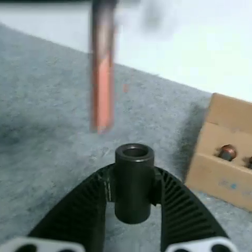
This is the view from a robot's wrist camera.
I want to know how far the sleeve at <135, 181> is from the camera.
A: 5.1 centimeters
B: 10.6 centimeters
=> B
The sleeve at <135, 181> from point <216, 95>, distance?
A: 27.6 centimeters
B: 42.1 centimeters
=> A
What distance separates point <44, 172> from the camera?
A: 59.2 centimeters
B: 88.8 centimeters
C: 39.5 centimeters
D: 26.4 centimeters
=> D
